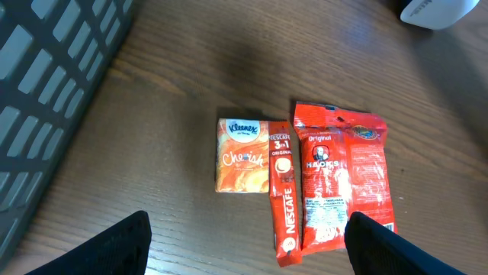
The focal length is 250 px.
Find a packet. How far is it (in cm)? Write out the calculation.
Position in the image: (341, 134)
Opposite edges: (303, 178), (386, 172)
Size in the image = √((386 - 303)² + (178 - 172)²) = 83 px
True size ≈ 8.9 cm
Distance = focal length × true size / size in the image = 250 × 8.9 / 83 = 26.8 cm
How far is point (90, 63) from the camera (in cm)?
20.0
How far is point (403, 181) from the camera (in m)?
0.319
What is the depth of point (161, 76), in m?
0.274
